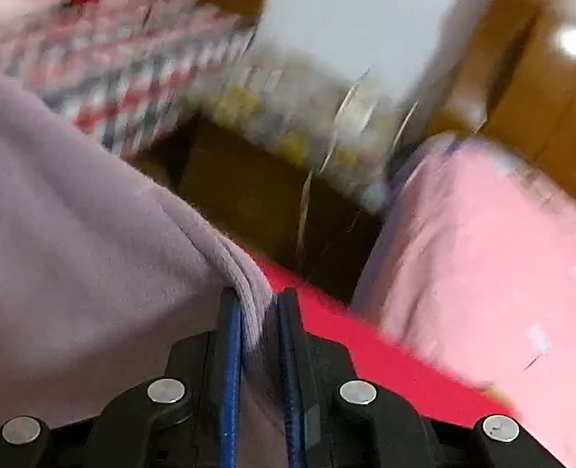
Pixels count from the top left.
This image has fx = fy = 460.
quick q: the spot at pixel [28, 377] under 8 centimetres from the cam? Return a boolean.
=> false
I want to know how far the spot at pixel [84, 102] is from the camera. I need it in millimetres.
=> about 799 millimetres
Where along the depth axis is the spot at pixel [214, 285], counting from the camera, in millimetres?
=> about 155 millimetres
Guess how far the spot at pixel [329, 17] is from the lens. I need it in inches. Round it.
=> about 52 inches
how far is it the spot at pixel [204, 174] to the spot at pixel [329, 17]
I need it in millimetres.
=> about 622 millimetres
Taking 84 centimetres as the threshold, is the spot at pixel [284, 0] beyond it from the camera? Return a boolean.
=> true
